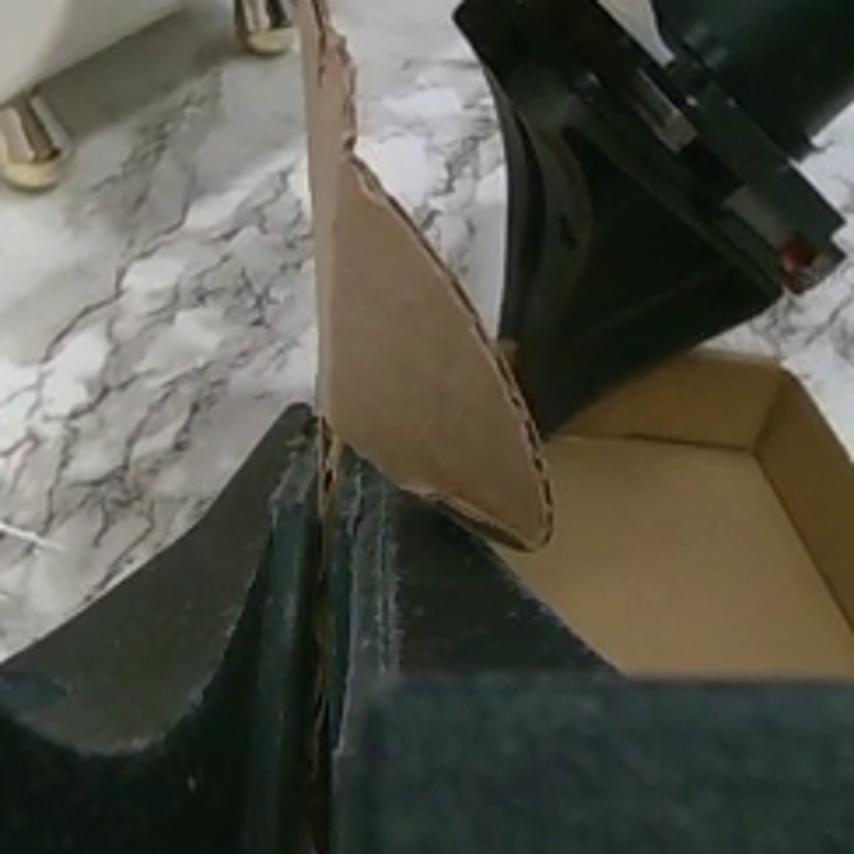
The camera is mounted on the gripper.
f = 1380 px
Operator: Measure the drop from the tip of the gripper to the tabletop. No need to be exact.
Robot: 157 millimetres
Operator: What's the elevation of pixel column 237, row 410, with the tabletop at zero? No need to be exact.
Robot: 0 millimetres
